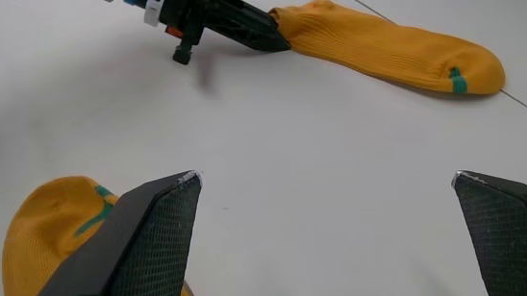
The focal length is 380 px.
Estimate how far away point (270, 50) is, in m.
0.327
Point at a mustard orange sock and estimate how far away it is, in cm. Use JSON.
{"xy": [382, 49], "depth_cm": 31.6}
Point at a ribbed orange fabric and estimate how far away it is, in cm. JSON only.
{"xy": [58, 218], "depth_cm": 20.4}
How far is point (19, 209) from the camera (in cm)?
21.0
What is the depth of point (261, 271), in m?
0.189
